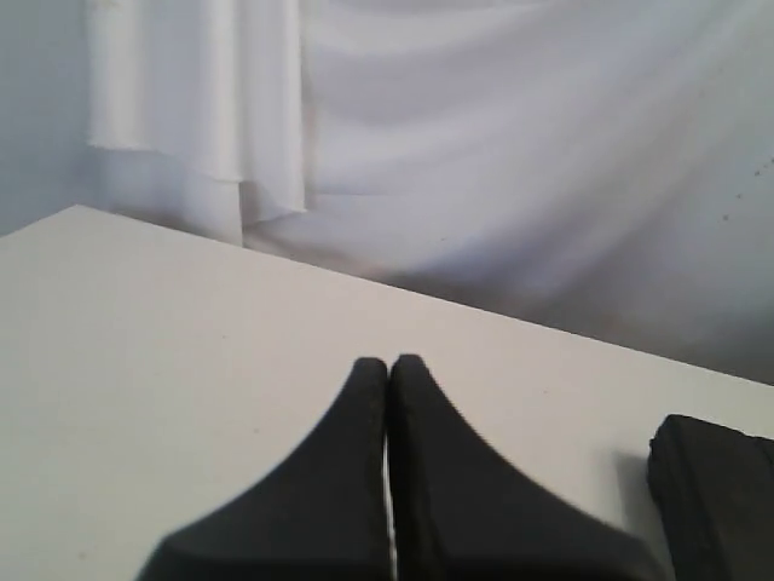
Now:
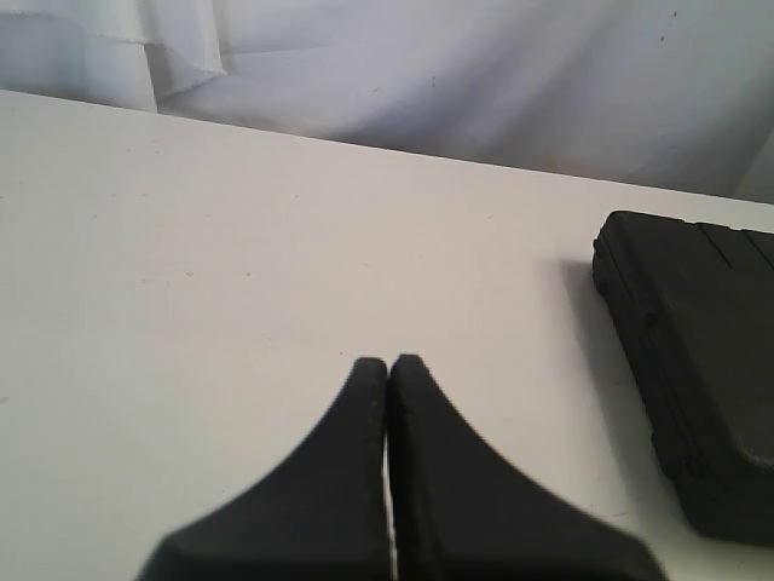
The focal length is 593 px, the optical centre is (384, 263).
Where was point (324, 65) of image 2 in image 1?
[396, 213]
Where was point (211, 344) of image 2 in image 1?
hidden
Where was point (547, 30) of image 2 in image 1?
[611, 202]
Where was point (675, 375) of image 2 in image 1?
out of view
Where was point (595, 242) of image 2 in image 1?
[652, 442]
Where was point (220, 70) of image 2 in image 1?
[302, 209]
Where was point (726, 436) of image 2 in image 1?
out of view
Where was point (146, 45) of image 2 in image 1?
[241, 183]
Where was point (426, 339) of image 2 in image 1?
hidden
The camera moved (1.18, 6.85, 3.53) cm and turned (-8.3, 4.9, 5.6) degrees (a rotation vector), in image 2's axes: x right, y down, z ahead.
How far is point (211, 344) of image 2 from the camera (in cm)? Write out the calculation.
Same point in image 1: hidden, so can't triangulate
Depth by eye ≈ 38.5 cm
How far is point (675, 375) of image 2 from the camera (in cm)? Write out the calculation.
Same point in image 1: out of view, so can't triangulate
Depth by eye ≈ 33.8 cm
